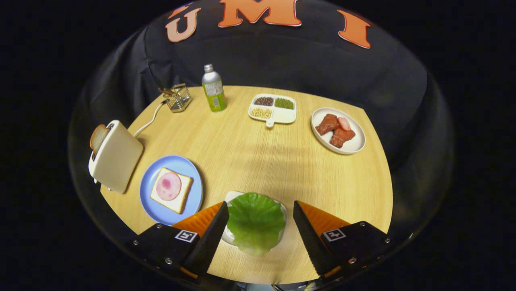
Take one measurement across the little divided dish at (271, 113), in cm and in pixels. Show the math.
Real size ≈ 15.8 cm
Edge pixels: (248, 108), (296, 114)
Size in pixels = √((296 − 248)² + (114 − 108)²) = 48 px
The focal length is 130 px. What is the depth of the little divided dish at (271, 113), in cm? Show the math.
Depth = focal length × real size ÷ size in pixels = 130 × 15.8 ÷ 48 = 42.8 cm
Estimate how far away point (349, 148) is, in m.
0.33
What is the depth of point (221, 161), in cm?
32.4
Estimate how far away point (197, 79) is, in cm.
65.2
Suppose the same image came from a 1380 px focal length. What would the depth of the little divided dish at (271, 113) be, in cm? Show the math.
Depth = focal length × real size ÷ size in pixels = 1380 × 15.8 ÷ 48 = 454.2 cm
